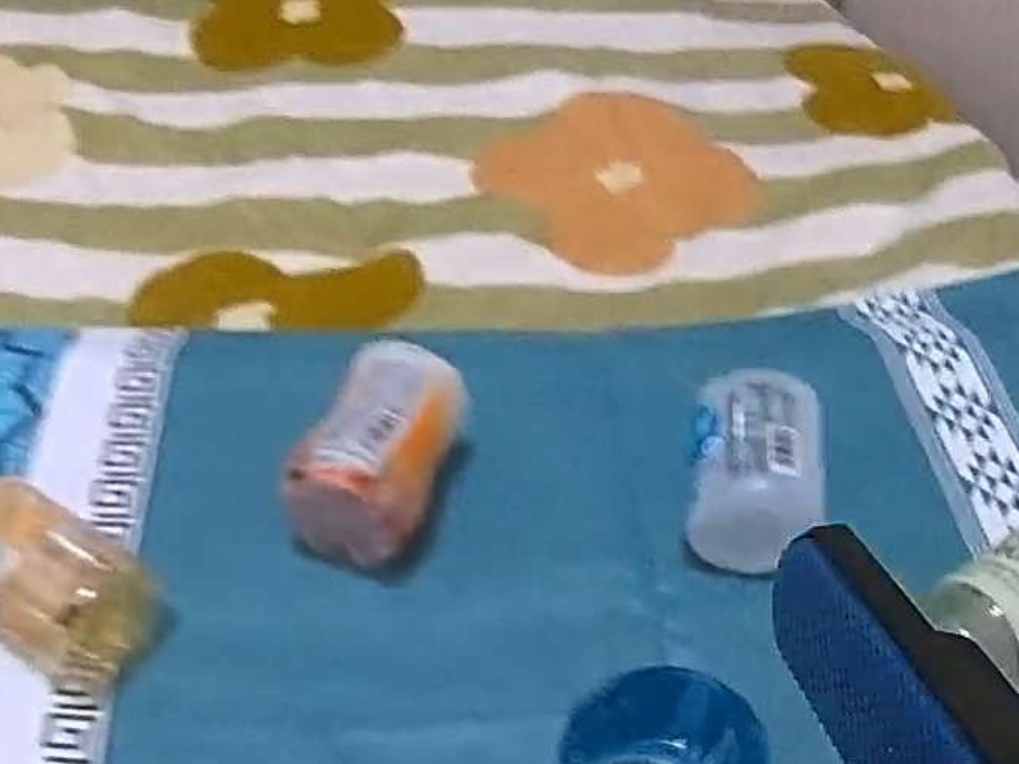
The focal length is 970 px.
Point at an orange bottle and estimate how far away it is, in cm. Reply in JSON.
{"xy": [374, 475], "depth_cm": 37.6}
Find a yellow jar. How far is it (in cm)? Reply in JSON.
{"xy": [61, 584], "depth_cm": 33.4}
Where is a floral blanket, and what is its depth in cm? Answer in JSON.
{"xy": [226, 122], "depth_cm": 102.4}
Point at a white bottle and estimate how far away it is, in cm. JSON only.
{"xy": [758, 490], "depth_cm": 35.7}
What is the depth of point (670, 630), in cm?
36.8
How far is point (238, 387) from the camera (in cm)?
49.0
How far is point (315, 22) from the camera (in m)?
1.162
